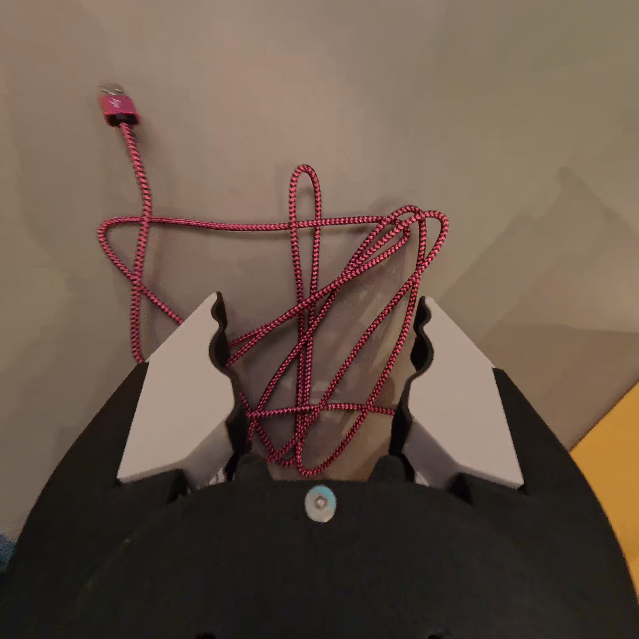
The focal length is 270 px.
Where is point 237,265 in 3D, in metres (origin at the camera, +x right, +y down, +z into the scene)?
(-0.047, -0.031, 0.152)

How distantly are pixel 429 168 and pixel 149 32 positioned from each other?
0.547ft

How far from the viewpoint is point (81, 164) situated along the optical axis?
0.481 feet

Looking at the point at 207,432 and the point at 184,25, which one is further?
the point at 184,25

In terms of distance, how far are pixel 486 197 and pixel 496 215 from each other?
0.040 feet

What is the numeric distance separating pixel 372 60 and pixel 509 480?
19.7cm

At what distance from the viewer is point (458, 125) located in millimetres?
149

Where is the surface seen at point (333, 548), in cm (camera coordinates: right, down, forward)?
(0.2, 3.8, 4.4)

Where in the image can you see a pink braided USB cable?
[311, 311]

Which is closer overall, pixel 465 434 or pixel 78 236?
pixel 465 434

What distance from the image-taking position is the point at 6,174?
0.146m

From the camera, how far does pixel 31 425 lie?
6.09 inches

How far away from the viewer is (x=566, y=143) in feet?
0.492

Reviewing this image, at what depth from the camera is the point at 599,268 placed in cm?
15.4

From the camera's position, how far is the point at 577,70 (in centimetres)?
14.7

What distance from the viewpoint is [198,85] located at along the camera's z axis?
0.145 m

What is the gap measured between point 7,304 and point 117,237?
0.239 feet

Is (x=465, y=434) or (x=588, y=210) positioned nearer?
(x=465, y=434)
